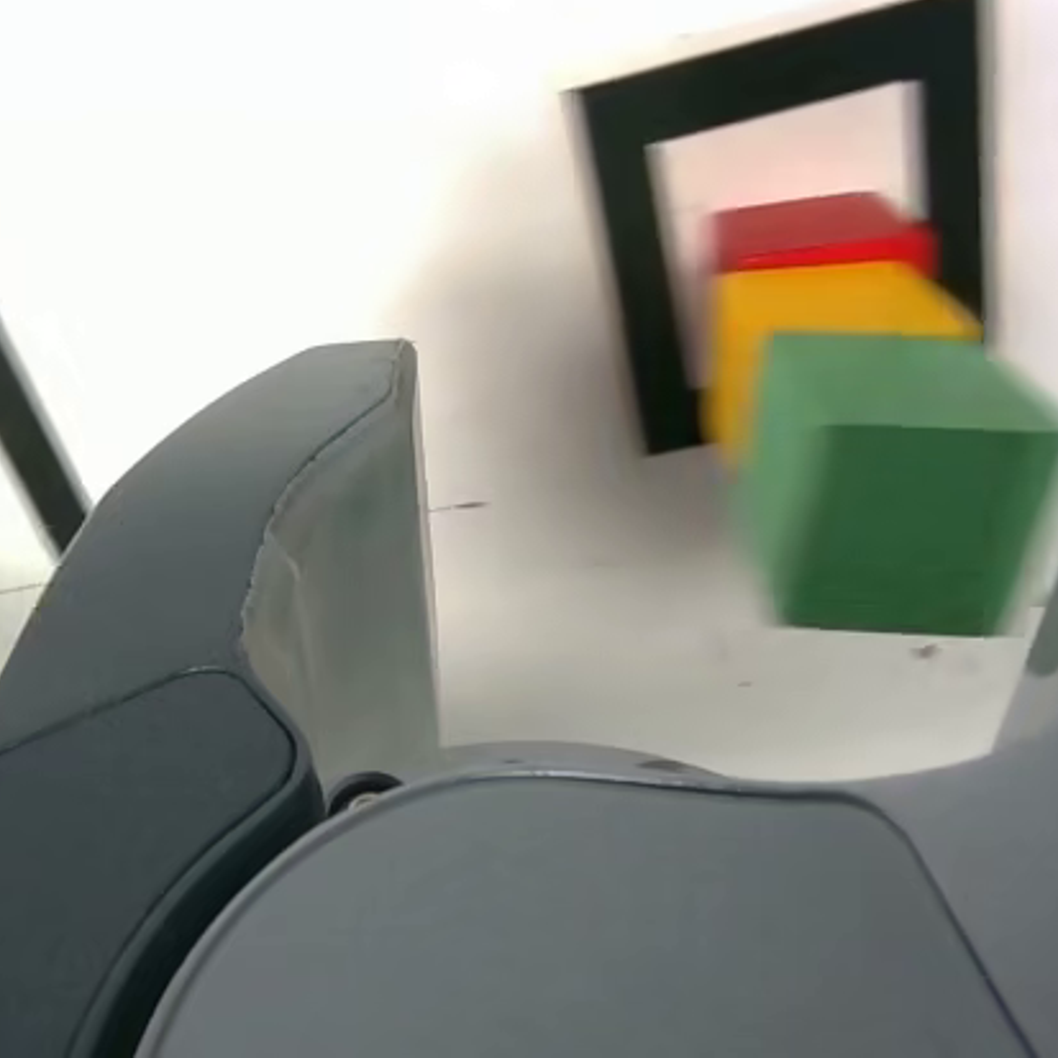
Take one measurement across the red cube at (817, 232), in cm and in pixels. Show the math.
Physical size ≈ 4.9 cm
Edge pixels: (713, 232), (931, 234)
Apparent size = √((931 − 713)² + (234 − 232)²) = 218 px
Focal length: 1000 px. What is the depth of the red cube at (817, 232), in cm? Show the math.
Depth = focal length × physical size / apparent size = 1000 × 4.9 / 218 = 22.5 cm
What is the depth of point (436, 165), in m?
0.258
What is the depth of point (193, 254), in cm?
27.4
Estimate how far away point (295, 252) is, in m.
0.272
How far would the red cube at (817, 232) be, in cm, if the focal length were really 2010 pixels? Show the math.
Depth = focal length × physical size / apparent size = 2010 × 4.9 / 218 = 45.2 cm
